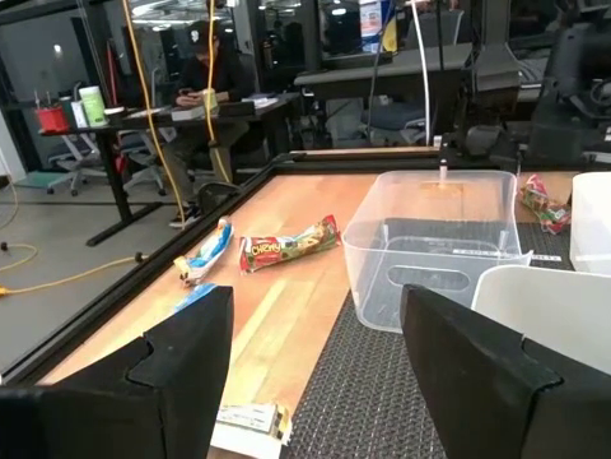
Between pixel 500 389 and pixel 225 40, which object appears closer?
pixel 500 389

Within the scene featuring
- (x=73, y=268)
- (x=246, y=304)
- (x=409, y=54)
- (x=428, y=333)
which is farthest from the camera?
(x=73, y=268)

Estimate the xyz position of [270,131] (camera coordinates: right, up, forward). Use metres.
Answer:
(-0.232, 0.634, 2.683)

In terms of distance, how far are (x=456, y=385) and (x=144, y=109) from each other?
2.800m

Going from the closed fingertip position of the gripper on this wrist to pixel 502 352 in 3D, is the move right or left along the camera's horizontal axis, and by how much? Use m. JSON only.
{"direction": "right", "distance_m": 0.030}

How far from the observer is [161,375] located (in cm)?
6.0

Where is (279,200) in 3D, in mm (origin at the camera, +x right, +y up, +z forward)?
(-44, 47, 683)

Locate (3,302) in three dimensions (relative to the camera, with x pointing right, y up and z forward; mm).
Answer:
(-1874, -454, 2415)

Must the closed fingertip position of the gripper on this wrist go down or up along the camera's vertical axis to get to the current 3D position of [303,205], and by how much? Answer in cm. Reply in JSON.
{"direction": "up", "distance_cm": 5.7}

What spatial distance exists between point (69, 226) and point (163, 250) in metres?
3.548

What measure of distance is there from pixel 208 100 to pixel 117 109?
767 millimetres

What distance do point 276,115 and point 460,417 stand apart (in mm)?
2351

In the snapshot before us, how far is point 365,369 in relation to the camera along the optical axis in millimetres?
318

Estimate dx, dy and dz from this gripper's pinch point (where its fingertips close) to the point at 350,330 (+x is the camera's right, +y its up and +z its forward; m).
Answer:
(0.036, -0.068, 0.251)

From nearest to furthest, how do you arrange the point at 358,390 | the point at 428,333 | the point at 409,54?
the point at 428,333
the point at 358,390
the point at 409,54

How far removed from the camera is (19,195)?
4.595m

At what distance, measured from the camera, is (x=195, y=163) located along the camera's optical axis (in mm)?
3005

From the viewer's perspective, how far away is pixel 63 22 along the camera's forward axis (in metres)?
3.637

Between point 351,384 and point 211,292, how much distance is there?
23.6cm

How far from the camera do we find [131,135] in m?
3.019

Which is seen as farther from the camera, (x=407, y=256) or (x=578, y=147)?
(x=578, y=147)

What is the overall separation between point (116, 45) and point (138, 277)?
3372 mm

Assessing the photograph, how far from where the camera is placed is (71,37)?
3.665 meters

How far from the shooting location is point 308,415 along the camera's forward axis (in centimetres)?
28.4

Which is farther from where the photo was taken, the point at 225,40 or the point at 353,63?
the point at 225,40

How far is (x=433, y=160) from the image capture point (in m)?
0.756

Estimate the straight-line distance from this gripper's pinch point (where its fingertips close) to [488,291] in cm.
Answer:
19.7
